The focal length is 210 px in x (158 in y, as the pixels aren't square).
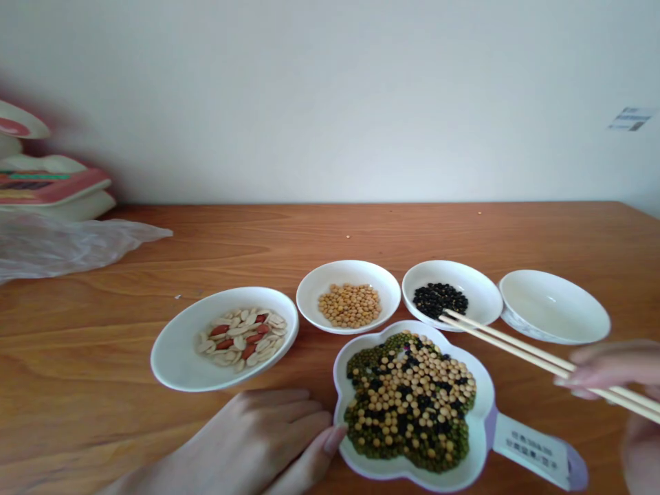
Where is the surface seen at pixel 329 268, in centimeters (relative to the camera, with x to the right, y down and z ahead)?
(0.1, 3.6, 28.1)

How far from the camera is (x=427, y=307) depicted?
0.262 meters

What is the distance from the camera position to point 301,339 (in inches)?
10.34

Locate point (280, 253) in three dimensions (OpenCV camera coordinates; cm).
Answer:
(-7.9, 1.3, 38.5)

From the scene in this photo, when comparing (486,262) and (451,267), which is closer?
(451,267)

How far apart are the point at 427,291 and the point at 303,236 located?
257mm

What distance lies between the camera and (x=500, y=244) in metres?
0.352

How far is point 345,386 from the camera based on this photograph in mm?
202

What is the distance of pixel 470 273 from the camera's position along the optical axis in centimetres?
25.5

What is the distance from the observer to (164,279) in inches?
14.21

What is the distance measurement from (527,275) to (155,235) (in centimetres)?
57.1

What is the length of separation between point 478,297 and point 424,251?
142mm

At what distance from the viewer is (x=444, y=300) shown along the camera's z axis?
0.266 metres

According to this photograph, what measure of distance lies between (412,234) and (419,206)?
155 mm

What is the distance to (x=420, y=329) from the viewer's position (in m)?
0.233

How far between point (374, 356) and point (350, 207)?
1.338 feet

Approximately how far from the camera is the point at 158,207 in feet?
1.885

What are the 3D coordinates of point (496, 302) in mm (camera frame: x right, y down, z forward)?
(194, 86, 215)

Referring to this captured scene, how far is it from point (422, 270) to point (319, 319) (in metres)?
0.154
